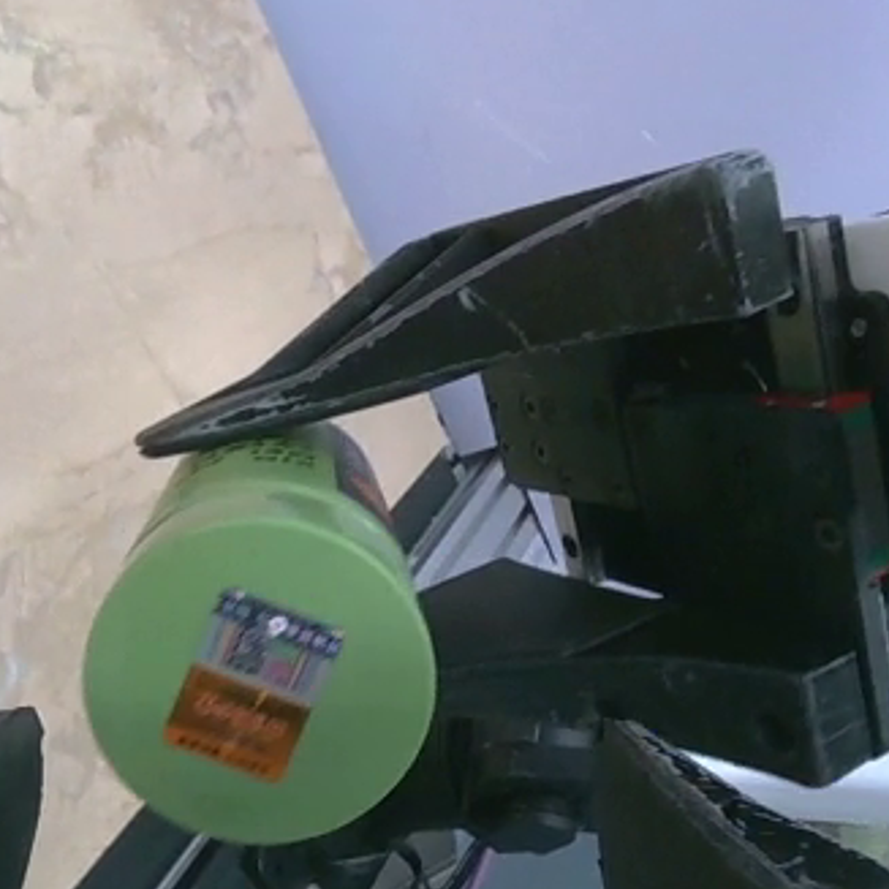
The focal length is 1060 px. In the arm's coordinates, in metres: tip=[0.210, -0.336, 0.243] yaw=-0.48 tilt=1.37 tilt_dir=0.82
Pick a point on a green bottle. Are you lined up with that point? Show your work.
Green bottle: at (259, 675)
Where the gripper would land if lowered vertically: (312, 738)
Gap right in the picture ≈ -0.008 m
Gap up in the picture ≈ 0.008 m
Picture right, in the arm's axes = (cos(yaw), sin(yaw)) = (cos(-0.48), sin(-0.48)) = (0.887, -0.462)
Picture up, in the arm's axes = (-sin(yaw), cos(yaw)) = (0.462, 0.887)
Move = gap right × picture right + gap up × picture up = -0.008 × (0.887, -0.462) + 0.008 × (0.462, 0.887) = (-0.003, 0.011) m
Target = tip + move = (0.210, -0.336) + (-0.003, 0.011) = (0.207, -0.325) m
Length of the move = √((-0.003)² + 0.011²) = 0.011 m
Lined up (within 0.02 m)? 0.011 < 0.02, so yes
